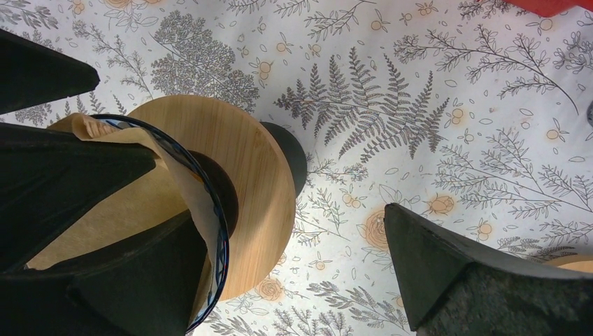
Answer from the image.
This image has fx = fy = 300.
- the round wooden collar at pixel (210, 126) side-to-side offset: Left: 0.046 m
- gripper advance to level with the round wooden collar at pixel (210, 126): 0.038 m
